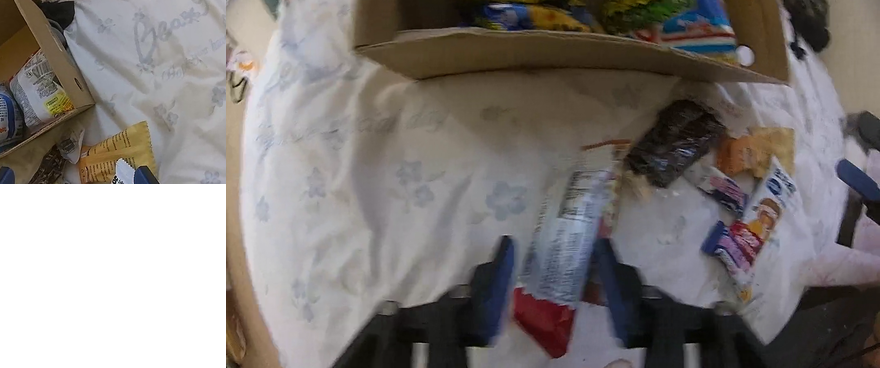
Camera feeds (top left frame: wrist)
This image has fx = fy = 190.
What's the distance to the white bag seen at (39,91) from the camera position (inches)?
9.3 inches

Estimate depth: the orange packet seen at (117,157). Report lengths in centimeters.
19.1 centimeters

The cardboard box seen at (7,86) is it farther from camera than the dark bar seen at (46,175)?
yes

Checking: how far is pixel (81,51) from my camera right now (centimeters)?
30.0 centimeters

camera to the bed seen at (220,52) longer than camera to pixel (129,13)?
no

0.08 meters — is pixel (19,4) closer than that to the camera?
no

